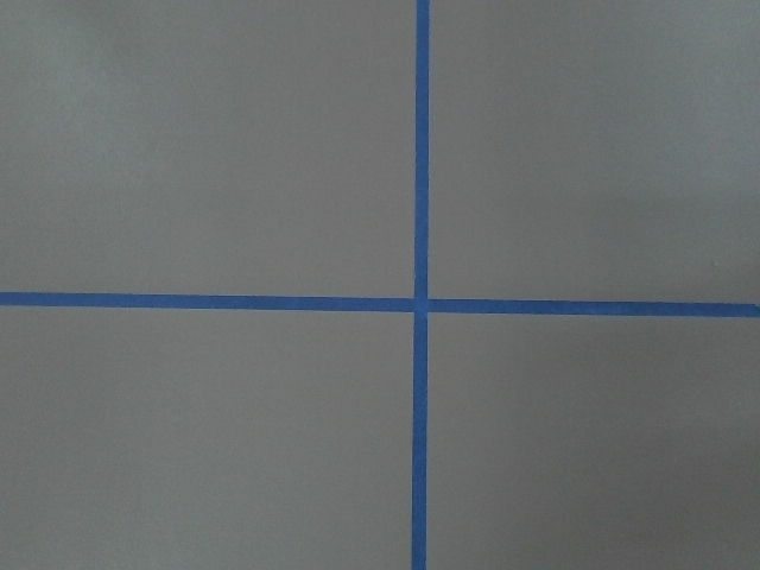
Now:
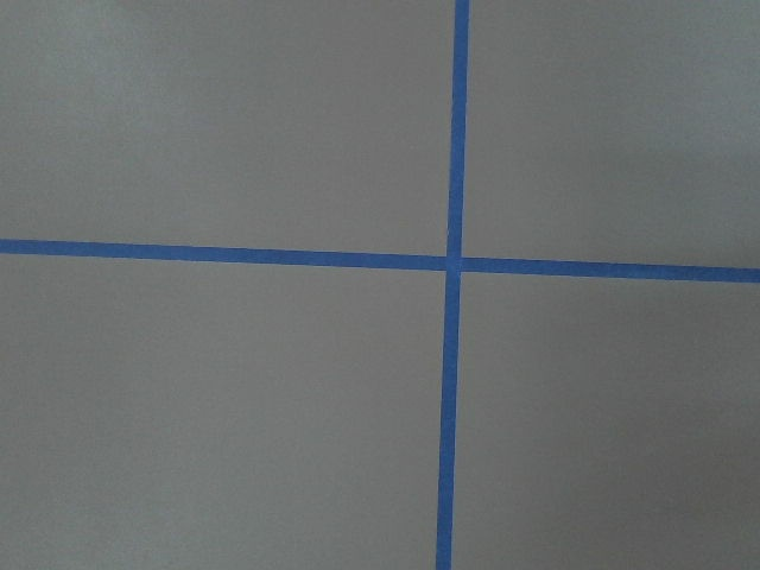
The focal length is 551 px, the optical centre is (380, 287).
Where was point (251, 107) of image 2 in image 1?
[227, 162]
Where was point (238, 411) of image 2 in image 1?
[219, 451]
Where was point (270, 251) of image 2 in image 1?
[247, 297]
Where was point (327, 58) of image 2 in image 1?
[298, 115]
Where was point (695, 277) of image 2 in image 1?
[649, 312]
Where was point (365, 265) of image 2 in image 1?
[337, 308]
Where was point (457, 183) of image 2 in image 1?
[423, 229]
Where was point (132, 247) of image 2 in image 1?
[116, 297]
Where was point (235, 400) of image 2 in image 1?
[216, 441]
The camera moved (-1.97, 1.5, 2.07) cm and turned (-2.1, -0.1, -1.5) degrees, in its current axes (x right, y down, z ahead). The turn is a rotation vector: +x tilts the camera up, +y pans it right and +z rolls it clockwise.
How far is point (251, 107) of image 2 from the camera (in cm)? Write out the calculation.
Same point in image 1: (227, 162)
Lens distortion: small
Without the rotation = (227, 162) rotated by (2.1, 0.1, 1.5) degrees = (230, 137)
Shift in y = 137 - 107 = 30 px
Pixels from centre = 137 - 287 = -150 px
Depth = (focal length * move down - pixels from centre * move ahead) / shift = (551 * 1.5 - (-150) * 2.07) / 30 = (826.5 - (-310.5)) / 30 = 1137 / 30 = 37.9 cm
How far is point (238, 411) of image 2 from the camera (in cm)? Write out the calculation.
Same point in image 1: (219, 451)
Lens distortion: small
Without the rotation = (219, 451) rotated by (2.1, 0.1, 1.5) degrees = (218, 425)
Shift in x = 218 - 238 = -20 px
Pixels from centre = 218 - 380 = -162 px
Depth = (focal length * move right - pixels from centre * move ahead) / shift = (551 * (-1.97) - (-162) * 2.07) / (-20) = (-1085.47 - (-335.34)) / (-20) = -750.13 / (-20) = 37.5 cm
